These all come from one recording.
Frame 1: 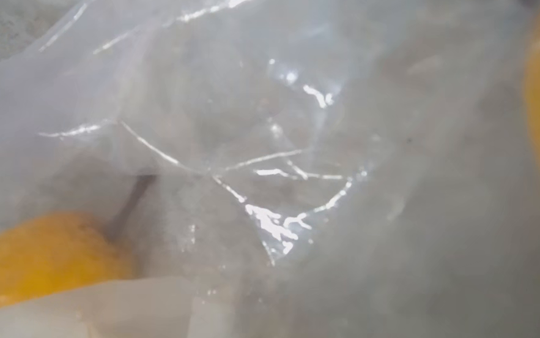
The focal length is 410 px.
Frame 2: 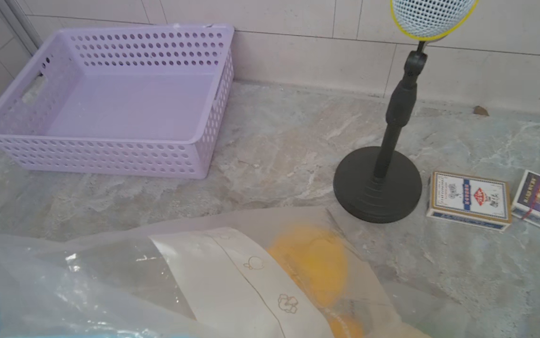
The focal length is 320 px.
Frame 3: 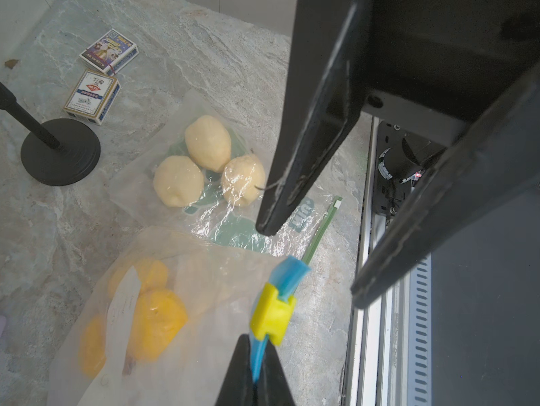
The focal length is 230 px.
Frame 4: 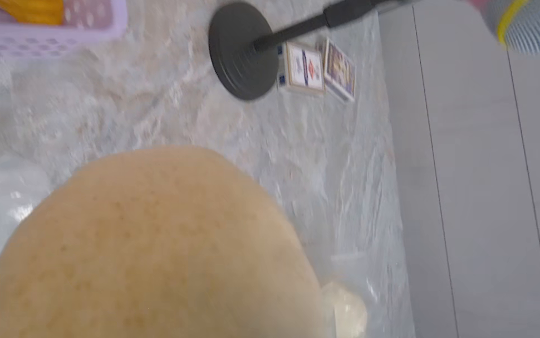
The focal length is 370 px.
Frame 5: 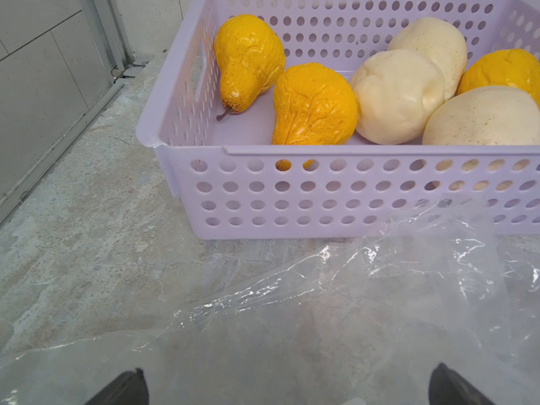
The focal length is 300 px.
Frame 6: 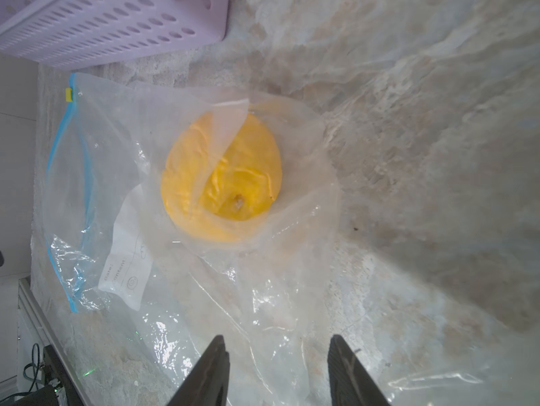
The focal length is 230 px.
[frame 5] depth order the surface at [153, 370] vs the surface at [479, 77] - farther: The surface at [479, 77].
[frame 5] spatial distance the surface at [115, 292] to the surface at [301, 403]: 12.2cm.
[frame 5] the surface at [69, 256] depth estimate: 20.7cm.
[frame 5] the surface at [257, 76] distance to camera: 30.1cm.
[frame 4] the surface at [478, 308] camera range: 77.6cm.
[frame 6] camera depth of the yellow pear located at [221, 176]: 13.8cm.
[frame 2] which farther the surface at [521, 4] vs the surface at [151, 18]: The surface at [151, 18].
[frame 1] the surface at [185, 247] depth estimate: 10.8cm.
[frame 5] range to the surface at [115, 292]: 18.9cm.
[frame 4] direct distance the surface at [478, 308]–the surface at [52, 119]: 75.2cm.
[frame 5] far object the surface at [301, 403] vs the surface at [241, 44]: The surface at [241, 44].
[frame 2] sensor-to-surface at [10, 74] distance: 70.4cm.
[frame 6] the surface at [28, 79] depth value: 47.9cm.
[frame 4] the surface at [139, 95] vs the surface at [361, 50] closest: The surface at [139, 95].
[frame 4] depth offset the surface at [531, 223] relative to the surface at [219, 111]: 31.3cm.
